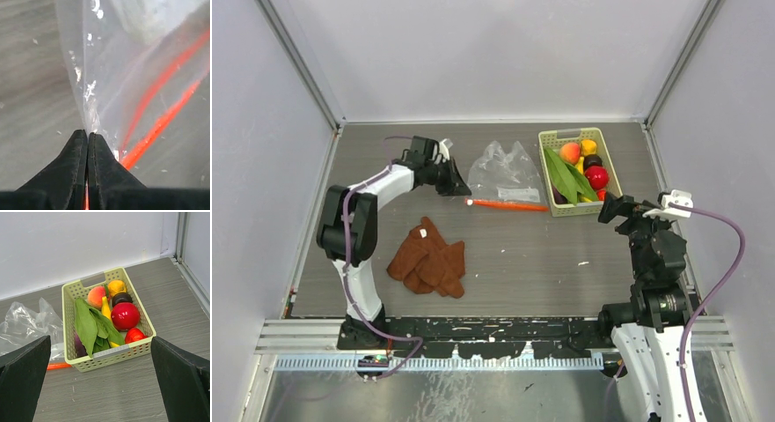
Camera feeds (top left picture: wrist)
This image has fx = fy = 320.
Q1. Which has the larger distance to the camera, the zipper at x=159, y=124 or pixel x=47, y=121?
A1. zipper at x=159, y=124

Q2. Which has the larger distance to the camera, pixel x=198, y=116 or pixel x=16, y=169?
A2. pixel x=198, y=116

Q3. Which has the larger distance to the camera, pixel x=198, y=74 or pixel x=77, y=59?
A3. pixel x=198, y=74

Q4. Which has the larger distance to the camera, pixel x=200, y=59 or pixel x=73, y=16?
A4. pixel x=200, y=59

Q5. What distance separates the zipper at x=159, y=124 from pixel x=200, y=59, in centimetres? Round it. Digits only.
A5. 8

